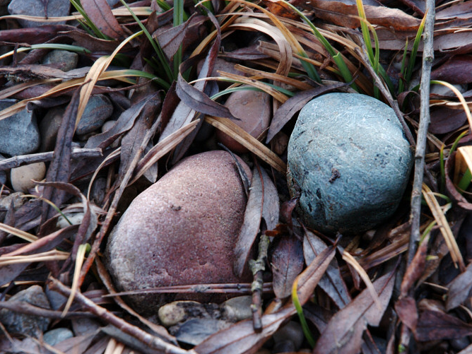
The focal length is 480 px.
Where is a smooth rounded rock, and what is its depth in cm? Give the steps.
Position in the image: (179, 231)
Endpoints: (127, 299), (239, 162)
Apparent size = sqrt((239 - 127)^2 + (299 - 162)^2) = 177 px
True size: about 9.6 cm
Distance = focal length * true size / apparent size = 480 * 9.6 / 177 = 26.0 cm
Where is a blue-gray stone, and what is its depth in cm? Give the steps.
Position in the image: (347, 163)
Endpoints: (343, 232), (350, 94)
Apparent size = sqrt((350 - 343)^2 + (232 - 94)^2) = 138 px
True size: about 7.4 cm
Distance = focal length * true size / apparent size = 480 * 7.4 / 138 = 25.7 cm
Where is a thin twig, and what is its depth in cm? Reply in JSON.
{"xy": [417, 186], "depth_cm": 24.4}
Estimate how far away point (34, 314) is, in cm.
23.9
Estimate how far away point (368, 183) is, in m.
0.249
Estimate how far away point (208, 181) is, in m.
0.275
